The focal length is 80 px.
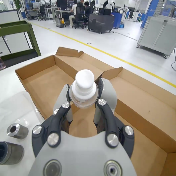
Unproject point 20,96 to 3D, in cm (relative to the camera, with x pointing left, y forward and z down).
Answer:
(21.6, 24.0, 2.8)

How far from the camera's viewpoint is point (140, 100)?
308 millimetres

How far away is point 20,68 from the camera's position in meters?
0.363

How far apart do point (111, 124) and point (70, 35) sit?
364.1 cm

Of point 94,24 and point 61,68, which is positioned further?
point 94,24

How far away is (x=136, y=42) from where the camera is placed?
9.977 feet

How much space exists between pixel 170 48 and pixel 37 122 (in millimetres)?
3308

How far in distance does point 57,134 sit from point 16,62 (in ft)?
3.830

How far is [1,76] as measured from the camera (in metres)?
0.415

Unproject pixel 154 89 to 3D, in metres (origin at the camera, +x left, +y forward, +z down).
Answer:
(-0.324, 0.380, 0.010)

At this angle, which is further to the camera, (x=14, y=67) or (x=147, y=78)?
(x=147, y=78)

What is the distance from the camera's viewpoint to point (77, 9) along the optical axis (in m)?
3.317

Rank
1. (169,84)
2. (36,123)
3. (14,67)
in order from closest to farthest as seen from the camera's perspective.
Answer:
1. (36,123)
2. (14,67)
3. (169,84)

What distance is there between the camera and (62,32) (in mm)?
3145

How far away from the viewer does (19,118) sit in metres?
0.280

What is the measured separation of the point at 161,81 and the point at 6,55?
242.5 centimetres

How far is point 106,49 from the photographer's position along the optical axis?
2.274 meters

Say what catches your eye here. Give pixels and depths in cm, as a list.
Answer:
- shiny steel sleeve [17,130]: 21.2 cm
